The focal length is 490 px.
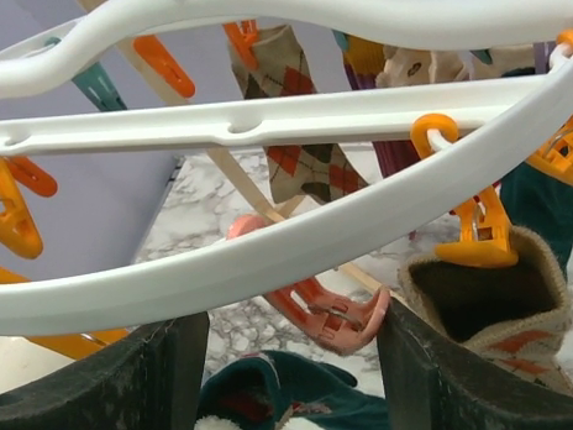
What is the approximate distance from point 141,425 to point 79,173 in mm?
843

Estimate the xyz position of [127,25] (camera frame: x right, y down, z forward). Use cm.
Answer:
(-7.4, -8.9, 23.6)

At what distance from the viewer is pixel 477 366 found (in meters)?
0.09

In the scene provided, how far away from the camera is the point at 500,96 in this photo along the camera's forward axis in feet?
0.42

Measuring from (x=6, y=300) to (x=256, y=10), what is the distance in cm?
14.7

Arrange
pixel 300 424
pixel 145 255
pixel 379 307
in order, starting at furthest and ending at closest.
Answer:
pixel 145 255, pixel 300 424, pixel 379 307

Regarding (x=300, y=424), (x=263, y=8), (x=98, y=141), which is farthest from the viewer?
(x=300, y=424)

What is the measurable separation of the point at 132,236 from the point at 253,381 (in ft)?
2.68

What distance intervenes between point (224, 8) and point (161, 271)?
143 millimetres

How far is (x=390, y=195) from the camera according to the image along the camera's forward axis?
0.350 ft

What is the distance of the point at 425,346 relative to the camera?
0.10 metres

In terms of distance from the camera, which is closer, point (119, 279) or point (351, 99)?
point (119, 279)

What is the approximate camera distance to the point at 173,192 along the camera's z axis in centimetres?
94.9

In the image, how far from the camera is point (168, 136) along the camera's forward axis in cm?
16.5

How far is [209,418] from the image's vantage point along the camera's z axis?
0.19 meters

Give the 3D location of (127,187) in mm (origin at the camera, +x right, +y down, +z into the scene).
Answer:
(-303, -52, 944)

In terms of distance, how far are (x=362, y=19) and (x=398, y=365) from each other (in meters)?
0.13

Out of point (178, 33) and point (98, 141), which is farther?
point (178, 33)

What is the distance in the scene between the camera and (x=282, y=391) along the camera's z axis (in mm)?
186

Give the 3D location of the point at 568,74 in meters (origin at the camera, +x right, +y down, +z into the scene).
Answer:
(0.073, -0.036, 0.123)

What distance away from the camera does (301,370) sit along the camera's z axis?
0.20m

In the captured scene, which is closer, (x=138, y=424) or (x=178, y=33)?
(x=138, y=424)

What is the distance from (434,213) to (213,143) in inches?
3.09
